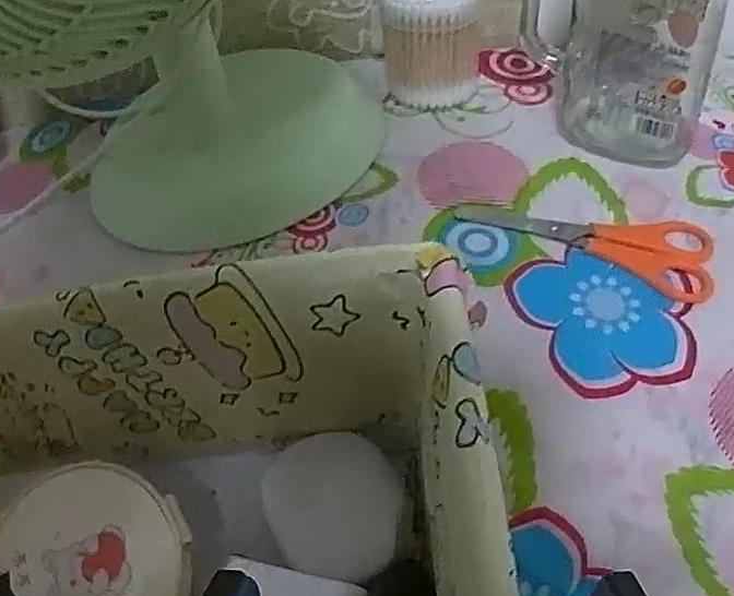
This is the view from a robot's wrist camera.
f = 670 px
| depth at the surface at column 627, row 182 | 33.0 centimetres |
| the surface at column 520, row 577 observed depth | 20.7 centimetres |
| range to the surface at column 715, row 91 | 38.7 centimetres |
